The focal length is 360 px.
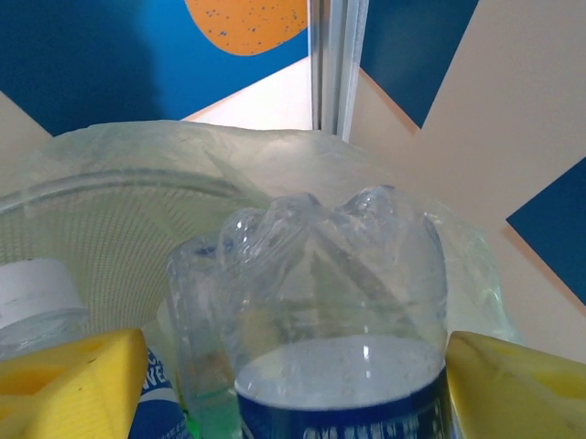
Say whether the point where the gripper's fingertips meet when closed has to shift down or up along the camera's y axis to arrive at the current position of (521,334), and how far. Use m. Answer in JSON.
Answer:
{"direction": "down", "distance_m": 0.084}

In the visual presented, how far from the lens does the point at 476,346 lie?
0.266ft

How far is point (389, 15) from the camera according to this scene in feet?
0.979

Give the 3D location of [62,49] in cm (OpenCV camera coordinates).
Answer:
(-16.0, -11.9, 25.0)

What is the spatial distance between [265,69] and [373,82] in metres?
0.112

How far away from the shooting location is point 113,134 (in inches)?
5.90

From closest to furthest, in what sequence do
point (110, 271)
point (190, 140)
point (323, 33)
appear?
1. point (190, 140)
2. point (110, 271)
3. point (323, 33)

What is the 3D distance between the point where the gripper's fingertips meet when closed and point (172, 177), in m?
0.092

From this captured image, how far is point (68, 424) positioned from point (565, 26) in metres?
0.262

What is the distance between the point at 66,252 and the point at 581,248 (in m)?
0.323

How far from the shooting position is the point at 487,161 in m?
0.285

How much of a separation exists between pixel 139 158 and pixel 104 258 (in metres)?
0.079

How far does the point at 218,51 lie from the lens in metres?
0.316

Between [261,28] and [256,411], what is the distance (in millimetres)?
322

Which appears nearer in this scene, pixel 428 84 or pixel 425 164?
pixel 428 84

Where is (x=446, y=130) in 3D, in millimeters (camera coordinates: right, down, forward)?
(135, -78, 311)

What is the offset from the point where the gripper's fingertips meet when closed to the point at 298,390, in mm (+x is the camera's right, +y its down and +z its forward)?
(0, 4, -15)

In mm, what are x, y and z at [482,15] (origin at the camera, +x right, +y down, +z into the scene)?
(121, -130, 226)

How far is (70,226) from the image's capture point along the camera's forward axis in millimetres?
169

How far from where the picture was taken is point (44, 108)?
0.909 feet

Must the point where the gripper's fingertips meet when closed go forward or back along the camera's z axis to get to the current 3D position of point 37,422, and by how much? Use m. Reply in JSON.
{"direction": "back", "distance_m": 0.037}

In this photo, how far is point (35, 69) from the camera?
250 millimetres

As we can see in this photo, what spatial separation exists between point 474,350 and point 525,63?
0.692 ft

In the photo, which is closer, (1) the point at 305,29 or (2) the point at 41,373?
(2) the point at 41,373

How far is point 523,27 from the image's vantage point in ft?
0.680

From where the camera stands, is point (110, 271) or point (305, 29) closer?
point (110, 271)

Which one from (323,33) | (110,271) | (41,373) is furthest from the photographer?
(323,33)
